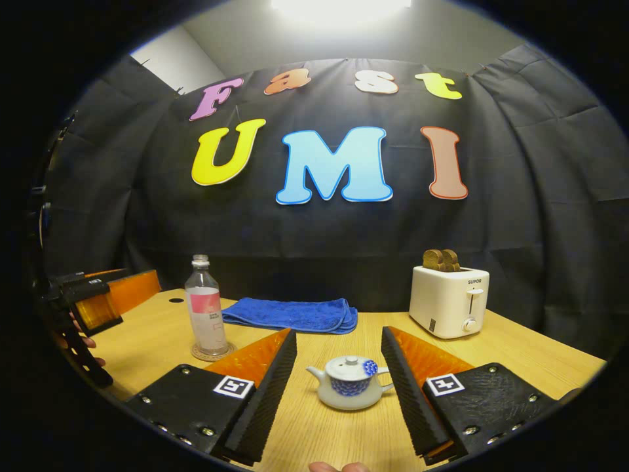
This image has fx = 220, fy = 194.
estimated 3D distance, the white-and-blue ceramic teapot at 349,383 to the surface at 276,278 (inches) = 19
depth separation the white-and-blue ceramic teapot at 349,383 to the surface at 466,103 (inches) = 15
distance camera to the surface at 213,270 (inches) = 26
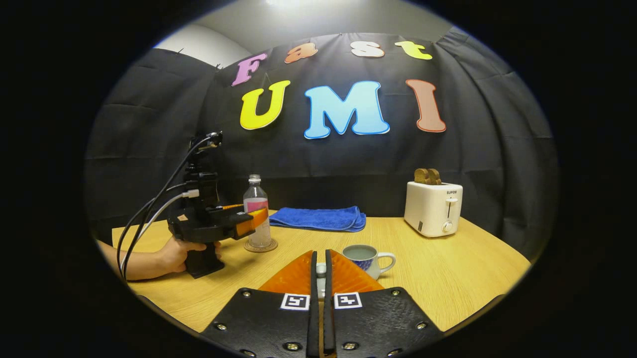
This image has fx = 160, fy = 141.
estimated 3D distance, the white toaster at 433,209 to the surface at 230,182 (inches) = 33
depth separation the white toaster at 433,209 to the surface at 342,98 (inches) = 10
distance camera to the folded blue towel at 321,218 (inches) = 21
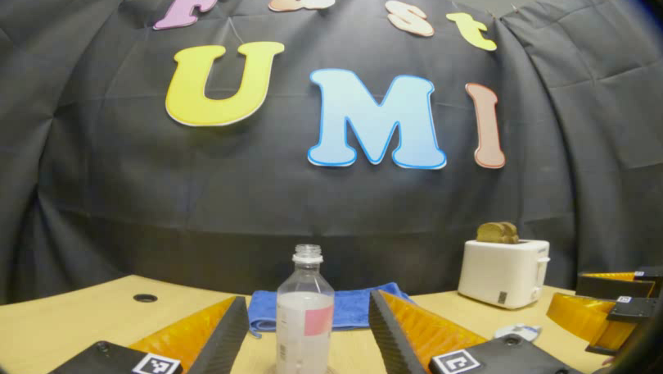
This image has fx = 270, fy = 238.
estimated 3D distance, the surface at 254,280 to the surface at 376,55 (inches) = 31
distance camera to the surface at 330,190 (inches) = 24
